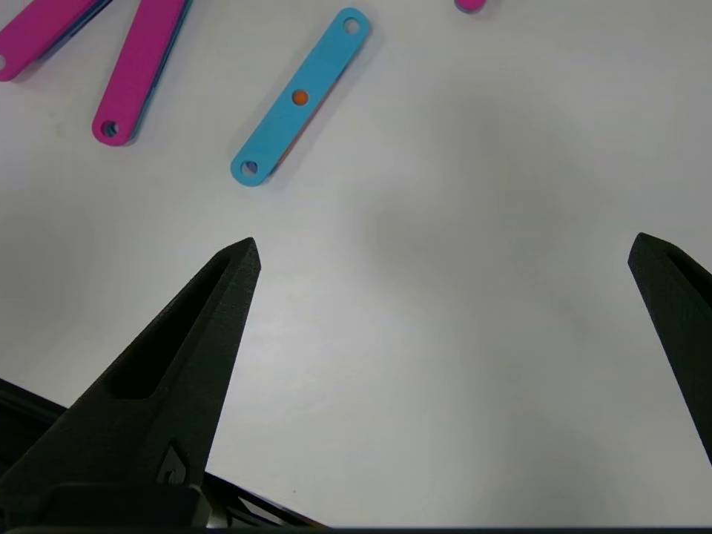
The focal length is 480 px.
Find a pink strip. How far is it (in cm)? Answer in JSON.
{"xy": [155, 23], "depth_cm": 26.5}
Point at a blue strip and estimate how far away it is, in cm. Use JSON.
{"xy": [336, 49], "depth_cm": 27.5}
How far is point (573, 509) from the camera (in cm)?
31.5
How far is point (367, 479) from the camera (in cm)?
30.2
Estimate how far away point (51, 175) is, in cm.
27.5
